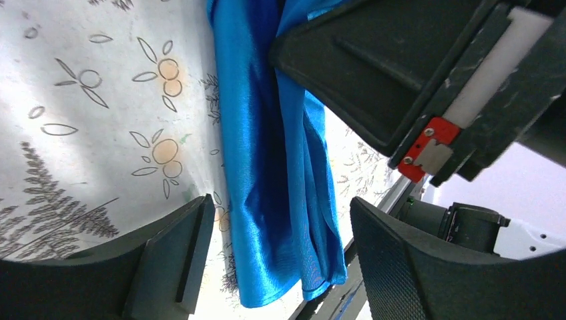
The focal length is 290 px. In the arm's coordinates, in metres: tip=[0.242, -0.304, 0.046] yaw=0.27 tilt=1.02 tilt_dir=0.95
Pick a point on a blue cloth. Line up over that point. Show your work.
Blue cloth: pixel (298, 183)
Going straight down, the gripper lands at: (251, 189)
Error right in the picture ≈ 0.008 m
Error up in the picture ≈ 0.008 m
Picture right, in the arm's axes = (cos(yaw), sin(yaw)) = (cos(0.27), sin(0.27)) = (0.964, 0.267)
Picture up, in the arm's axes = (-sin(yaw), cos(yaw)) = (-0.267, 0.964)
Move = error right × picture right + error up × picture up = 0.008 × (0.964, 0.267) + 0.008 × (-0.267, 0.964) = (0.006, 0.010) m
Target = tip + move = (0.242, -0.304) + (0.006, 0.010) = (0.248, -0.294) m
Length of the move = √(0.006² + 0.010²) = 0.012 m
Already lined up (within 0.02 m)? 0.012 < 0.02, so yes
